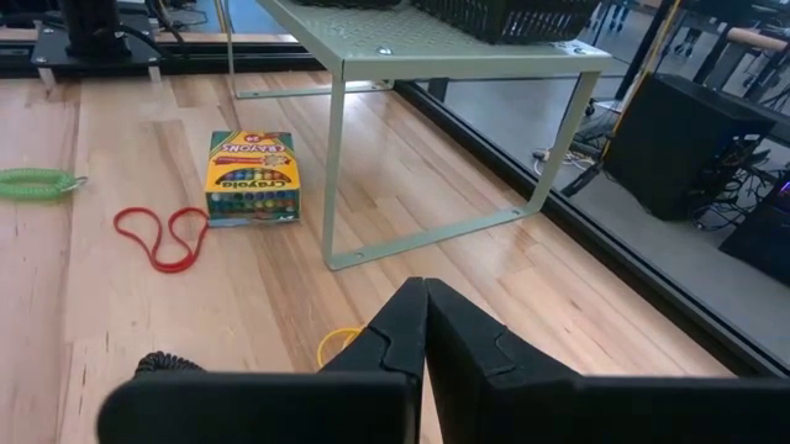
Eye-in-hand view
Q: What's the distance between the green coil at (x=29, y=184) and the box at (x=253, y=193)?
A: approx. 17.9 cm
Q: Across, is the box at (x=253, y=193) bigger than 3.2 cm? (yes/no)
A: yes
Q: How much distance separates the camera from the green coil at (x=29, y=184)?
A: approx. 31.5 cm
